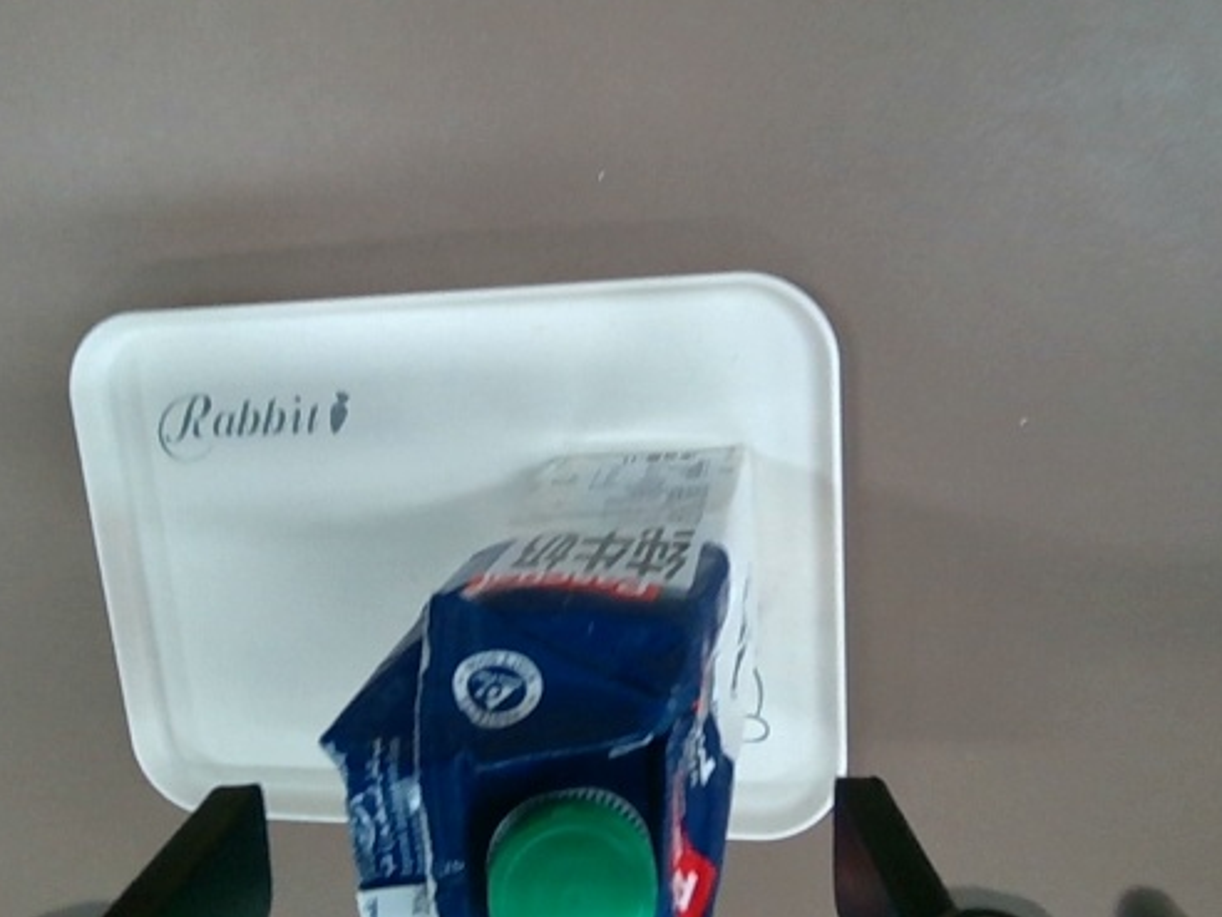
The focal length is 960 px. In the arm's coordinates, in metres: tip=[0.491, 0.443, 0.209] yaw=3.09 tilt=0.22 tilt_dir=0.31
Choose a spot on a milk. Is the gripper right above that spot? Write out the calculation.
Milk: pixel (562, 791)
Spot straight below the gripper: (570, 755)
Error right in the image ≈ -0.002 m
Error up in the image ≈ -0.007 m
Image right, in the arm's axes = (cos(yaw), sin(yaw)) = (cos(3.09), sin(3.09)) = (-0.999, 0.052)
Image up, in the arm's axes = (-sin(yaw), cos(yaw)) = (-0.052, -0.999)
Move = error right · image right + error up · image up = -0.002 · (-0.999, 0.052) + (-0.007) · (-0.052, -0.999) = (0.002, 0.007) m
New position = tip + move = (0.491, 0.443) + (0.002, 0.007) = (0.493, 0.450) m
Length of the move = √(0.002² + 0.007²) = 0.007 m
Lined up (within 0.02 m)? 0.007 < 0.02, so yes
